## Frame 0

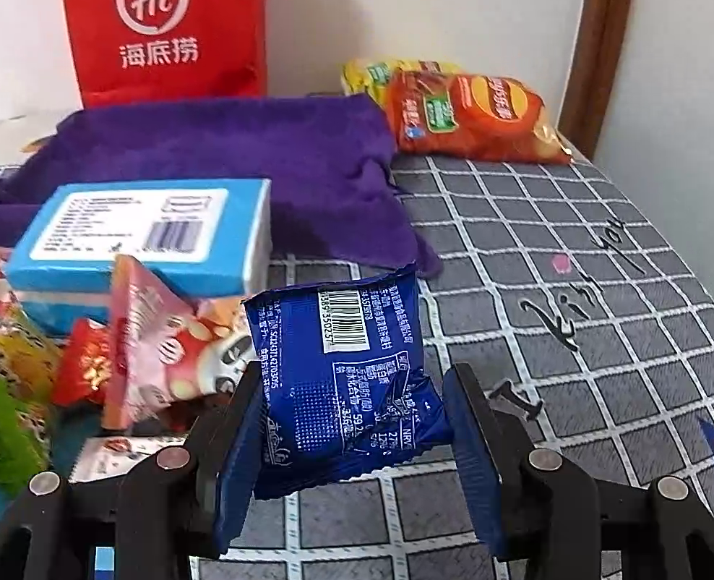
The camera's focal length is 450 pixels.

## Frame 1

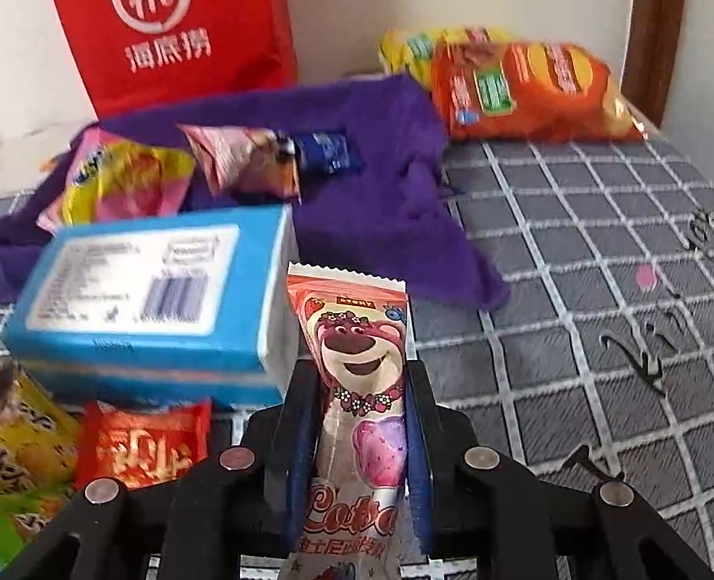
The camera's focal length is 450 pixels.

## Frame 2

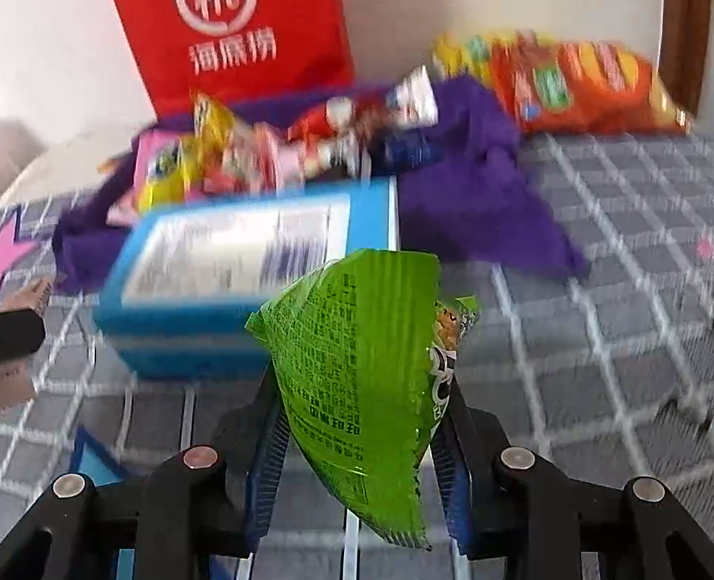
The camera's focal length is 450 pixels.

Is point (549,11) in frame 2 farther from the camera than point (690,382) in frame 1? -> yes
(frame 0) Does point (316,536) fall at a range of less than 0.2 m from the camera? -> yes
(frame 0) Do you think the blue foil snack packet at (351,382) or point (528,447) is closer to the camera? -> point (528,447)
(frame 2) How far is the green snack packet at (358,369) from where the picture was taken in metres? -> 0.081 m
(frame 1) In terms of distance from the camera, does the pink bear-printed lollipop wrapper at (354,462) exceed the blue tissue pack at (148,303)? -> no
